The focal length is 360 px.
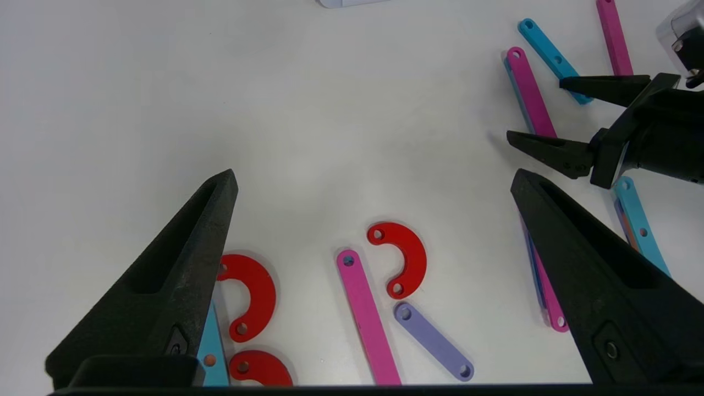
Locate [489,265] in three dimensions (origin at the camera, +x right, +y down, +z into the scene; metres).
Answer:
(0.133, 0.066, 0.334)

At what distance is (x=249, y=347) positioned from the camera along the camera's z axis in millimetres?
285

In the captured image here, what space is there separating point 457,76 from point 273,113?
7.70 inches

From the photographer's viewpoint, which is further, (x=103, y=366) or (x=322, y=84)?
(x=322, y=84)

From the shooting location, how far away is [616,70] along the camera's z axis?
1.330ft

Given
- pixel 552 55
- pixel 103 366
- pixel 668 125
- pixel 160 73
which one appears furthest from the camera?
pixel 552 55

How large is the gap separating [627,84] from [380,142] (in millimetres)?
238

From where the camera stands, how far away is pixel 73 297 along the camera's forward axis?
274 millimetres

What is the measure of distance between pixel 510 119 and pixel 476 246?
142 mm

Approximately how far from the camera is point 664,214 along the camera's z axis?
0.377 metres

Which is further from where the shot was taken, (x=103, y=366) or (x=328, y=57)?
(x=328, y=57)

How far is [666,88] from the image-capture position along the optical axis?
0.285 metres

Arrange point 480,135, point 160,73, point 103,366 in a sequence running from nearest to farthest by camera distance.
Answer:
point 103,366, point 160,73, point 480,135

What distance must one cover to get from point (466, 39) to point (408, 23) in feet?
0.217

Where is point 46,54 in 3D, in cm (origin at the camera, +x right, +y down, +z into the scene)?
(-26.9, -12.6, 31.3)

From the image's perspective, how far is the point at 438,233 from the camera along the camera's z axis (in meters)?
0.332

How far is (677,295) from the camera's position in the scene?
0.245 ft

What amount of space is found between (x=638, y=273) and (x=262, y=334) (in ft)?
0.872

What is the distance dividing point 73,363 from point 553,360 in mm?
375

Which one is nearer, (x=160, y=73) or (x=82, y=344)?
(x=82, y=344)

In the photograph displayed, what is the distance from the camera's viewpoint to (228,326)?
285 millimetres

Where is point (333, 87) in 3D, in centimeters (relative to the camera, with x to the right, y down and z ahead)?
(-1.5, -10.6, 34.7)

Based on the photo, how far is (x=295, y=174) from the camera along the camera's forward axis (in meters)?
0.322
